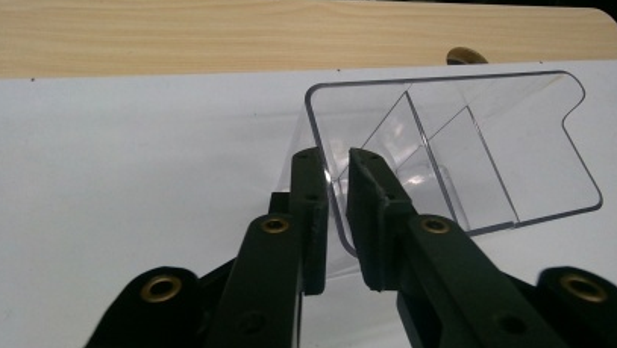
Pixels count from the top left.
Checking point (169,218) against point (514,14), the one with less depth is point (169,218).
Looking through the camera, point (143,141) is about 20 centimeters away.
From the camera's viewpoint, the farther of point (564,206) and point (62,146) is point (564,206).
